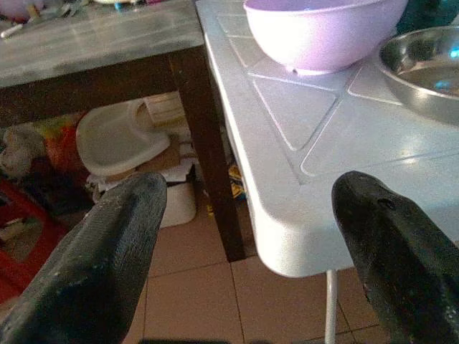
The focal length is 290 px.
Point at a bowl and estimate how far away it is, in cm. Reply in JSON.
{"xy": [314, 37], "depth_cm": 21.9}
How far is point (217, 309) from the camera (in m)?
0.790
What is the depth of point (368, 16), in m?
0.204
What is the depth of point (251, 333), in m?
0.738
